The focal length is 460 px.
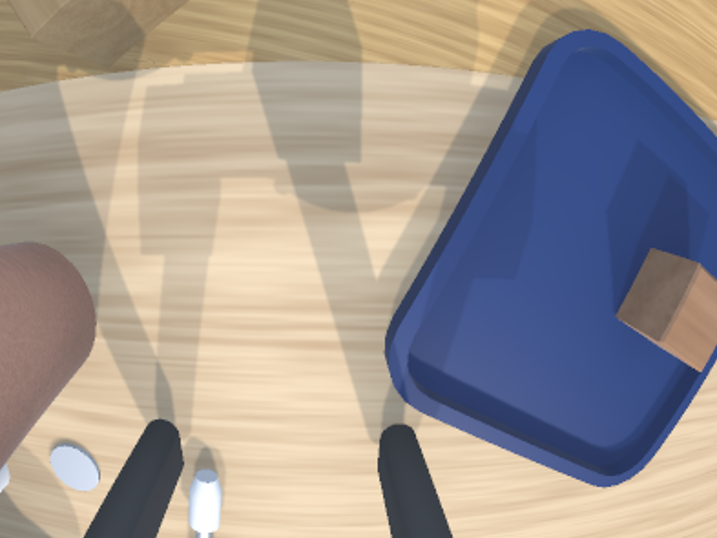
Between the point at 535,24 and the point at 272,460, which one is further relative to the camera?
the point at 272,460

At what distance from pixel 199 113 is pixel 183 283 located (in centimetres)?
5.1

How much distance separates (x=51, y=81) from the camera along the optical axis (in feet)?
0.378

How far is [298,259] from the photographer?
0.134 metres

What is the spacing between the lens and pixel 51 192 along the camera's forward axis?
0.123 meters

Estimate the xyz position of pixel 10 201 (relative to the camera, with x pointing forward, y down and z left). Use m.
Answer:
(0.122, -0.023, 0.114)

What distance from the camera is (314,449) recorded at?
148 mm

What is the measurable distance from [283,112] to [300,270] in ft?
0.151

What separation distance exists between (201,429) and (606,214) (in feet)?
0.495

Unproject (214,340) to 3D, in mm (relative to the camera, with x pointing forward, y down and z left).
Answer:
(137, 22, 44)

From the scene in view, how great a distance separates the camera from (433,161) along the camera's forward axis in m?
0.130

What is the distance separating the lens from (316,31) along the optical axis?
0.120m

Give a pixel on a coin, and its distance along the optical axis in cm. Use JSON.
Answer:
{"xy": [75, 467], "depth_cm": 14.2}

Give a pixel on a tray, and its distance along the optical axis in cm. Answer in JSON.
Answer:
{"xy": [575, 267], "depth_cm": 13.7}

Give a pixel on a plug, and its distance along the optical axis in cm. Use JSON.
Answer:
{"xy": [205, 517], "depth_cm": 13.8}

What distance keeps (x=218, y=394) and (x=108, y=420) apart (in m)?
0.044

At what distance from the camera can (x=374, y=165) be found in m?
0.129

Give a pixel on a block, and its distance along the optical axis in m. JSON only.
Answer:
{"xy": [677, 307], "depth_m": 0.115}

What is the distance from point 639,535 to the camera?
174 mm
